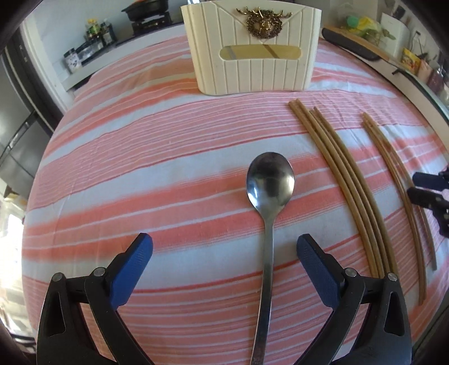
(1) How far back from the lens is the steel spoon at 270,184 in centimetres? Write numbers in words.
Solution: Twelve centimetres.
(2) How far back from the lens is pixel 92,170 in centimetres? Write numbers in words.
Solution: Sixteen centimetres.
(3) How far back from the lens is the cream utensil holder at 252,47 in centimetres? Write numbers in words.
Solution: Fourteen centimetres.
